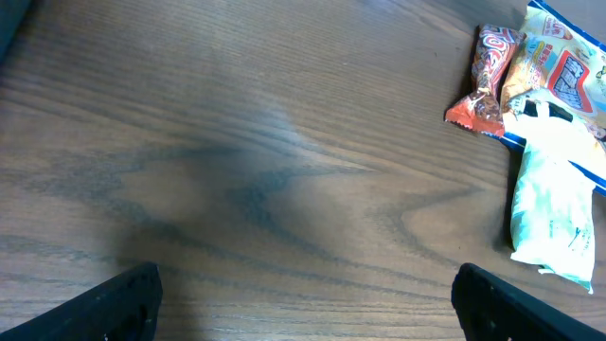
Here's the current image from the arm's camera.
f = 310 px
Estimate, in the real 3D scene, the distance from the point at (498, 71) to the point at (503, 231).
~159 mm

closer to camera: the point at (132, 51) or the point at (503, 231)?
the point at (132, 51)

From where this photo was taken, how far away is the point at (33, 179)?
~168 mm

